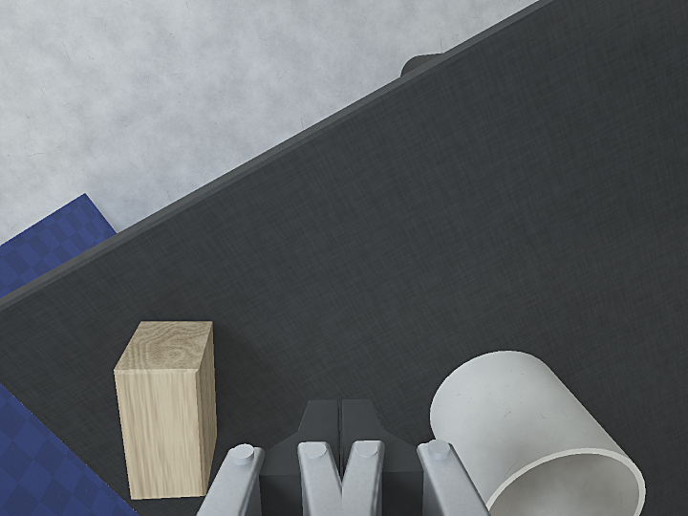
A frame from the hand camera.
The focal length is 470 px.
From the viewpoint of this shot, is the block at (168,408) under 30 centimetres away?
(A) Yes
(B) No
(A)
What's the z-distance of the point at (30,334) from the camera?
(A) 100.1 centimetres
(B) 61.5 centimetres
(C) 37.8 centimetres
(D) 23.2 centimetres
(D)
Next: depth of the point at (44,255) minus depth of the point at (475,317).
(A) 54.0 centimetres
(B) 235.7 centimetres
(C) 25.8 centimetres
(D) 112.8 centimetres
(A)
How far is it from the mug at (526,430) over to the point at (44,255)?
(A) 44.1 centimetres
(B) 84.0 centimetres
(B)
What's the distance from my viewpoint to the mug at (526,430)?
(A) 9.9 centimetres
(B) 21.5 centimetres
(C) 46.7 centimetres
(B)
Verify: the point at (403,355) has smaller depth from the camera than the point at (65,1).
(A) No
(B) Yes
(B)
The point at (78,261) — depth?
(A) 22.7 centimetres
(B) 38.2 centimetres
(A)
